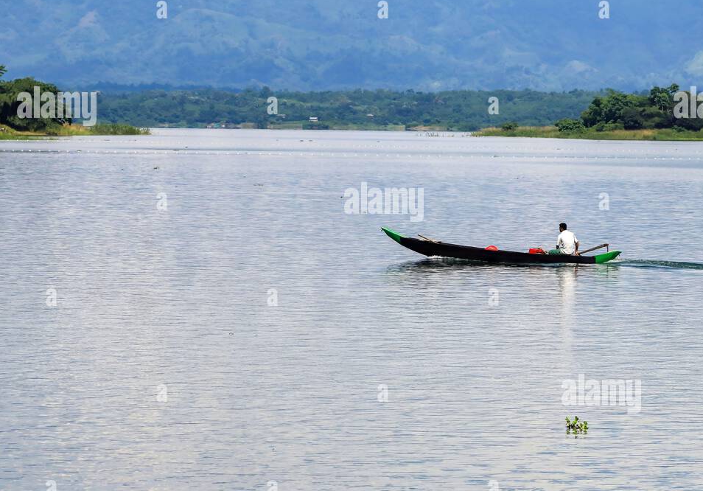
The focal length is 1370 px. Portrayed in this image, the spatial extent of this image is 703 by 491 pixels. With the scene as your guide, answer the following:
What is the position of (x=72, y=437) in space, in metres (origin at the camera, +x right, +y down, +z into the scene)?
(-5.38, 3.70, 26.63)

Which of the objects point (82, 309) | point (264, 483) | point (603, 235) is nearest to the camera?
point (264, 483)

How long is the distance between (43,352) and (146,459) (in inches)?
444

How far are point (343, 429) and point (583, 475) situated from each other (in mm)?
5398

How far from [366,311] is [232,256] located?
1824cm

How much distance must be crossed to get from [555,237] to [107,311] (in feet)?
123

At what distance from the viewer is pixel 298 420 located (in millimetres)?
28229

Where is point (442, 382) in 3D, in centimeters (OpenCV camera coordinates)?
(213, 321, 3214)

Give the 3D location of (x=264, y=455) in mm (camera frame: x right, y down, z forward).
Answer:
(-1601, 3892, 25446)

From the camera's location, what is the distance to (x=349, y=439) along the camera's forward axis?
2667cm

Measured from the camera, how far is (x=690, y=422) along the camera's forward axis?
2833 centimetres

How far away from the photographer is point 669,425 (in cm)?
2802

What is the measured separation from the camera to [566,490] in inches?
918

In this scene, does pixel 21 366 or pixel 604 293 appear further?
pixel 604 293

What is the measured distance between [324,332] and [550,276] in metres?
17.5

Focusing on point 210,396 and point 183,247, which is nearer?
point 210,396

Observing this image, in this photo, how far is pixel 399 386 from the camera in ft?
103

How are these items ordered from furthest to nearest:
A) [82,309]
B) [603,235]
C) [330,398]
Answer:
[603,235]
[82,309]
[330,398]

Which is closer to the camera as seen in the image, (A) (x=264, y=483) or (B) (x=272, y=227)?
(A) (x=264, y=483)

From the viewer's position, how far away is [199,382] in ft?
104

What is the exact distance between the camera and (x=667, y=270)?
187 feet

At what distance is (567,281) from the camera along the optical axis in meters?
53.1

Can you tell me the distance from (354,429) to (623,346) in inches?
502
